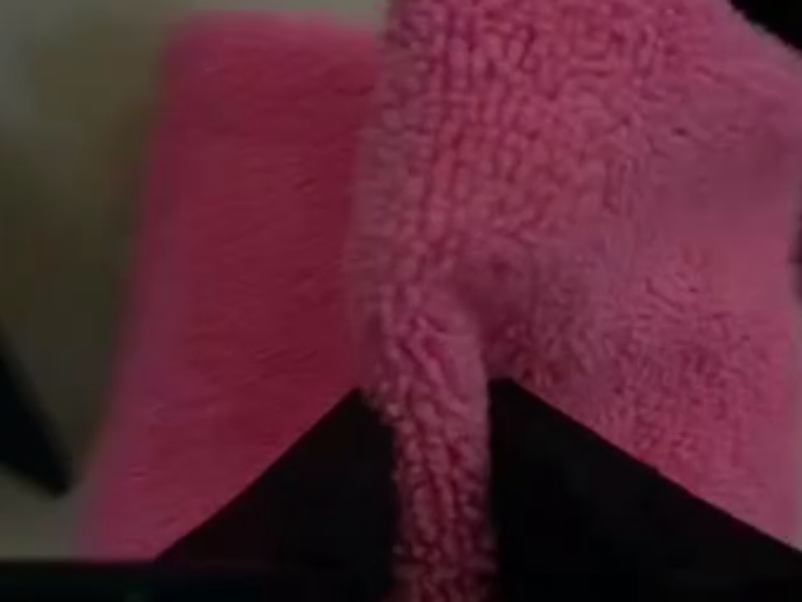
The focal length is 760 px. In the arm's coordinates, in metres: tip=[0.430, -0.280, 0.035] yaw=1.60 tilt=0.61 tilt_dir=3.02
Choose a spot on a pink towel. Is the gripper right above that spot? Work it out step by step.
Pink towel: pixel (565, 262)
Spot straight below the gripper: (450, 421)
Error right in the image ≈ 0.013 m
Error up in the image ≈ 0.020 m
Image right, in the arm's axes = (cos(yaw), sin(yaw)) = (cos(1.60), sin(1.60)) = (-0.029, 1.000)
Image up, in the arm's axes = (-sin(yaw), cos(yaw)) = (-1.000, -0.029)
Move = error right * image right + error up * image up = 0.013 * (-0.029, 1.000) + 0.020 * (-1.000, -0.029) = (-0.020, 0.012) m
Goal = tip + move = (0.430, -0.280) + (-0.020, 0.012) = (0.410, -0.268) m
Length of the move = sqrt((-0.020)^2 + 0.012^2) = 0.023 m
Lined up (within 0.02 m)? 0.023 >= 0.02, so no
